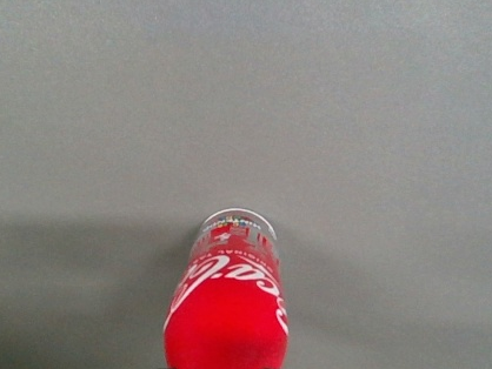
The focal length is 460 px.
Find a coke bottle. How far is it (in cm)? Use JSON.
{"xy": [226, 323], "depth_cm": 16.3}
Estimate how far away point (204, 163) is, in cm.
27.3
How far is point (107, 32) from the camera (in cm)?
24.9
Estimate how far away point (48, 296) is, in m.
0.300
